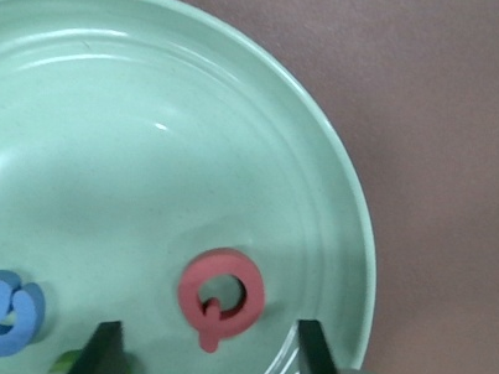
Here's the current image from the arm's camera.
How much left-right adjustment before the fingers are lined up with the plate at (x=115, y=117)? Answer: left: 35 mm
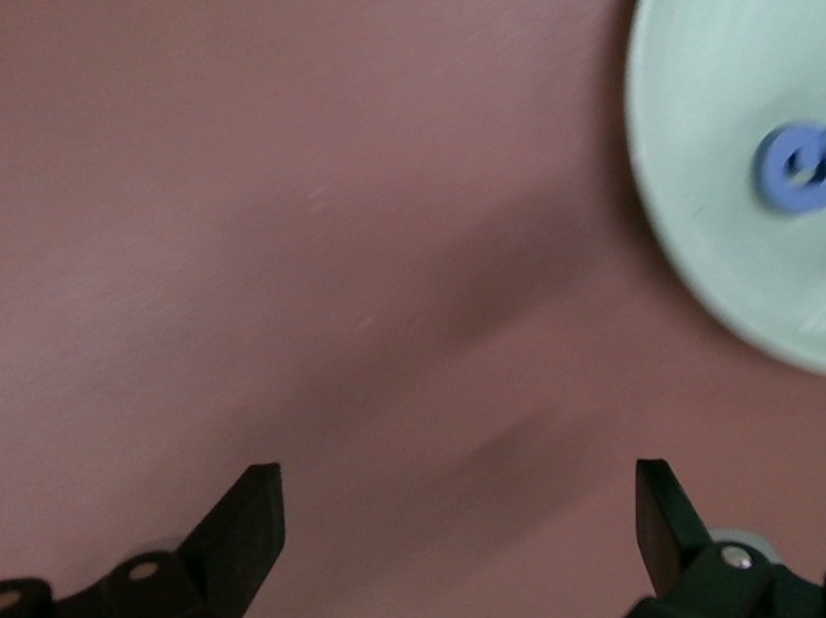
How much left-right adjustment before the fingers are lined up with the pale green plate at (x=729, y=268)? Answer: right: 92 mm
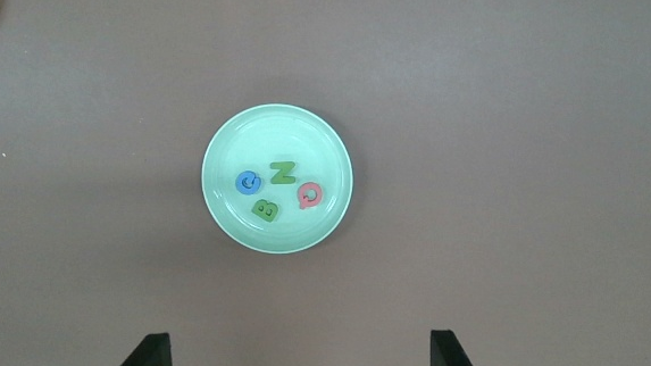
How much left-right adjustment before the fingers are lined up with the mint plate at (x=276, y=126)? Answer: left: 56 mm
